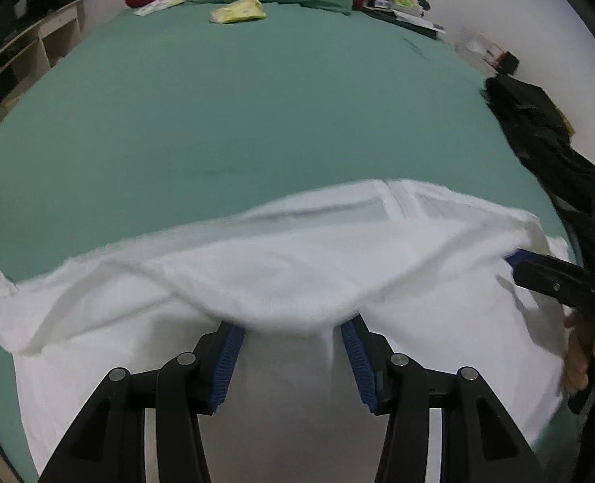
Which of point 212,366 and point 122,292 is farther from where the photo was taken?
point 122,292

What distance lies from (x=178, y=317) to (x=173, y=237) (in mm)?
45

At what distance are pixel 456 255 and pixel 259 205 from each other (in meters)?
0.145

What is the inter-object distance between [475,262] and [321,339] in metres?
0.139

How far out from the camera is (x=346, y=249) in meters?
0.136

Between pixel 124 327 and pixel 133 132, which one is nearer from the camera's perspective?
pixel 124 327

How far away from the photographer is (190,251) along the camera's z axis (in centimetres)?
12.4

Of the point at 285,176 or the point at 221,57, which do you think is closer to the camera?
the point at 285,176

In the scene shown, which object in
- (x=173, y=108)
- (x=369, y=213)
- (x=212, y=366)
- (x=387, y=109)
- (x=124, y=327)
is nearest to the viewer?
(x=212, y=366)

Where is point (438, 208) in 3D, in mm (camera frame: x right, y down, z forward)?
(106, -26, 162)

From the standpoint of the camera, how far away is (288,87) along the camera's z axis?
0.218 meters

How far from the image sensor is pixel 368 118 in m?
0.211

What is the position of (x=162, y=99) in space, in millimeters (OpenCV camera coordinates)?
(-134, -145, 190)

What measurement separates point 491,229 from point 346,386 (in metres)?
0.180

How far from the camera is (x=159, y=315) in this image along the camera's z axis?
11.4 cm

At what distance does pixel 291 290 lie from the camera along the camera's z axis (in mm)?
120

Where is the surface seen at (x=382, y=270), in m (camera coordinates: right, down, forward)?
(0.048, 0.016, 0.133)

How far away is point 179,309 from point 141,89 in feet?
0.836

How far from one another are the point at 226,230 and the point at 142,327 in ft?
0.242

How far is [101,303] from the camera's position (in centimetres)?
10.8

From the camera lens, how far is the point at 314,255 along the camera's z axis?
0.132 metres

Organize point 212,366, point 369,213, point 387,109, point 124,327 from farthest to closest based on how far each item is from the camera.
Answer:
point 387,109, point 369,213, point 124,327, point 212,366

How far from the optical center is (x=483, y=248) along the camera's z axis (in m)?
0.162
